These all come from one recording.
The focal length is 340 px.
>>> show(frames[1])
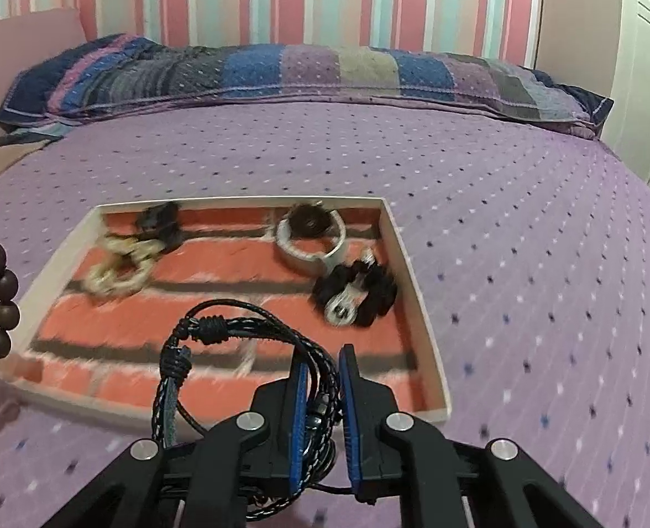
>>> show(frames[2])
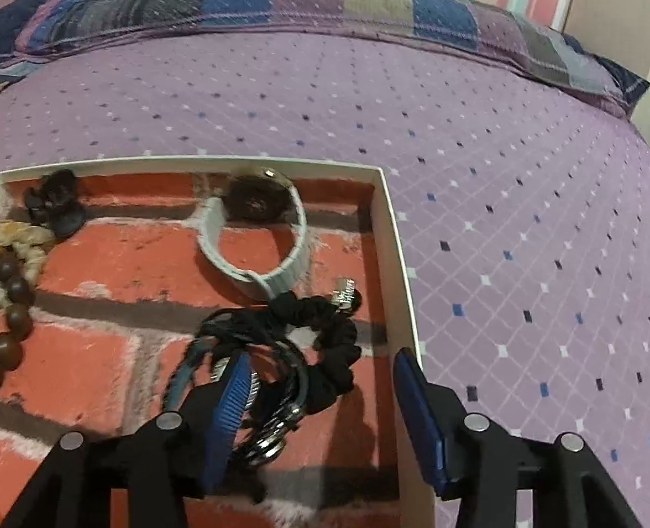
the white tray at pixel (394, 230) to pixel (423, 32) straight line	28.3in.
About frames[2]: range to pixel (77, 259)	7.1in.
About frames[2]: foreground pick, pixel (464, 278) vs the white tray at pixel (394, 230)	The white tray at pixel (394, 230).
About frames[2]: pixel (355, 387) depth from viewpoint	6.0in.
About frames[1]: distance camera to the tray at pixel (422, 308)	9.0in.
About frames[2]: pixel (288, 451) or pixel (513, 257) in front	Pixel (288, 451).
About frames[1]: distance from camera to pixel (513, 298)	11.3in.
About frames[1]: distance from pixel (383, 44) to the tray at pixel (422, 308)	58.2in.
